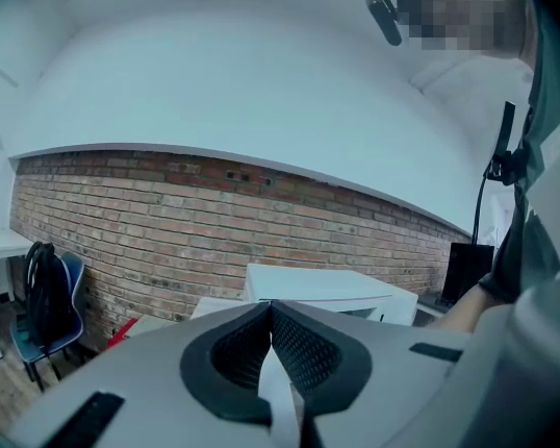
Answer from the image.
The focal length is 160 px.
**Question:** Is the spot at (301, 187) at a shallower depth than the spot at (230, 159)? Return JSON.
**Answer:** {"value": false}

**Question:** Could you work out the distance between the spot at (301, 187) and the spot at (221, 191)? I need it in mm. Return JSON.
**Answer:** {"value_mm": 428}

**Question:** The spot at (376, 239) or the spot at (221, 191), farther from camera? Return JSON.
**Answer:** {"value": "spot at (376, 239)"}

**Question:** how far away is the spot at (228, 146) from the camera in this shot
I need it in mm. Return JSON.
**Answer:** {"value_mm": 624}

**Question:** Is the separation between the spot at (362, 182) and the camera under 320 mm? Return JSON.
**Answer:** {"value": false}

**Question:** does the camera sit more than 2000 mm from the spot at (298, 175)
Return JSON.
**Answer:** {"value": false}

